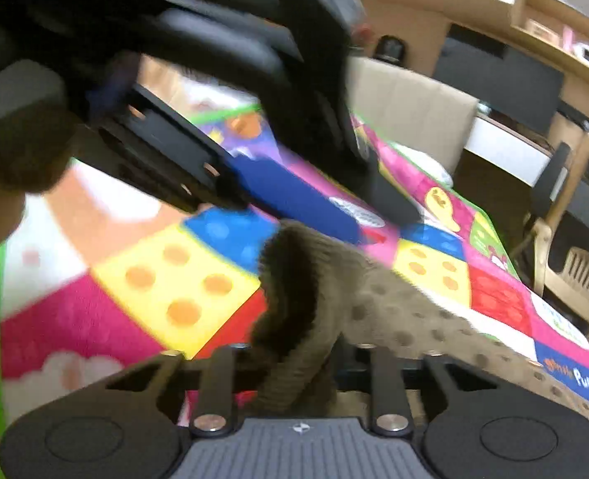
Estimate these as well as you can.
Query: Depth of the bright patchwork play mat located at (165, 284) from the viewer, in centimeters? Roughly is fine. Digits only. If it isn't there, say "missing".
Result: 20
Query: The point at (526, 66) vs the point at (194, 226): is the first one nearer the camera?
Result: Nope.
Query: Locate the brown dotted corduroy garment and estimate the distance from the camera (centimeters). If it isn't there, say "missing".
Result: (380, 306), 17 cm
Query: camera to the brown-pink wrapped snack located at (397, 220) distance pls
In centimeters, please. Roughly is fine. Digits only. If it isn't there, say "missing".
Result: missing
